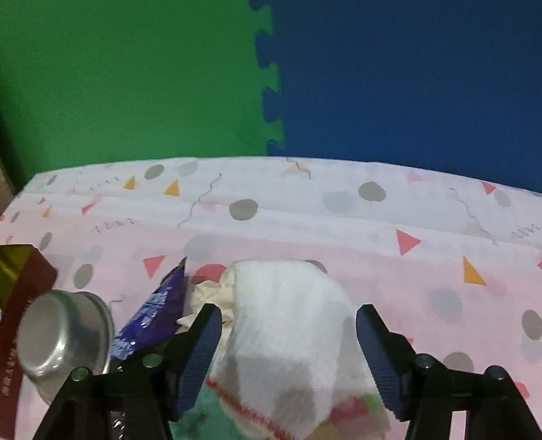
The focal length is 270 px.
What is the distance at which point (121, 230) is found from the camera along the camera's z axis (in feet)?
0.921

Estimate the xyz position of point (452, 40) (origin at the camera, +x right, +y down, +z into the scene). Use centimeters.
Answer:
(18.5, -19.4, 18.2)

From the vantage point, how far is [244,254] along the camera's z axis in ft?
0.781

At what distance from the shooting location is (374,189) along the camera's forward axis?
275mm

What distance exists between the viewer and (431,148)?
0.278 metres

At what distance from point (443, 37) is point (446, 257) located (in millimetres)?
230

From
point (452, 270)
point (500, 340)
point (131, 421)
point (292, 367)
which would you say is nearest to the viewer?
point (131, 421)

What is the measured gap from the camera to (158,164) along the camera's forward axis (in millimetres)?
367

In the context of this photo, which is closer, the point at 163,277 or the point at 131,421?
the point at 131,421

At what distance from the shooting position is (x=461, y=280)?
0.615 ft

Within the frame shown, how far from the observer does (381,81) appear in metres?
0.246

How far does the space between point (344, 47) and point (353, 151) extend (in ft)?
0.430

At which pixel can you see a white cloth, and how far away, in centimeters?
[288,327], 11.6 centimeters

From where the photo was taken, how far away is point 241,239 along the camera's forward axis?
0.250m

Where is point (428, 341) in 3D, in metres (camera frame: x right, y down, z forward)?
(0.117, 0.090, 0.159)

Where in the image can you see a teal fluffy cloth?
(210, 435)

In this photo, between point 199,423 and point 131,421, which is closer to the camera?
point 131,421

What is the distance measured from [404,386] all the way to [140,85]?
1.348 feet

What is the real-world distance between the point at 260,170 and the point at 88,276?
237 mm
